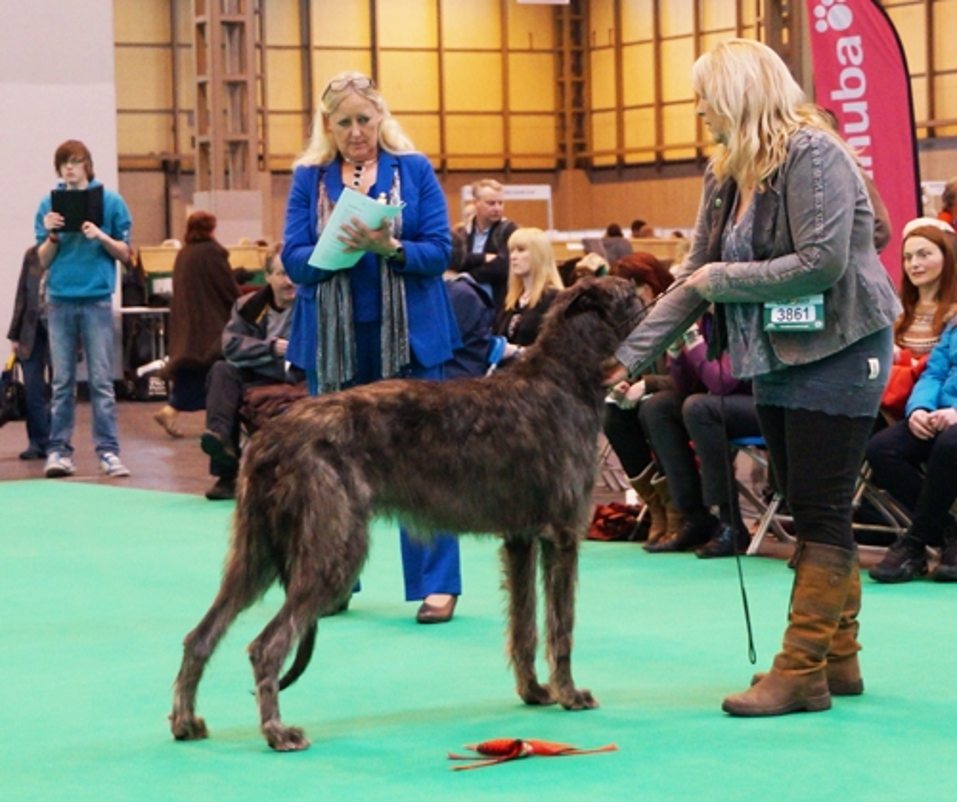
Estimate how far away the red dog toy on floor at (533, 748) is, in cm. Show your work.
Edge pixels: (451, 765), (616, 745)
True size ≈ 36.8 cm
Apparent size = √((616 - 451)² + (765 - 745)²) = 166 px
Focal length ≈ 1640 px
Depth = focal length · true size / apparent size = 1640 · 36.8 / 166 = 363.6 cm
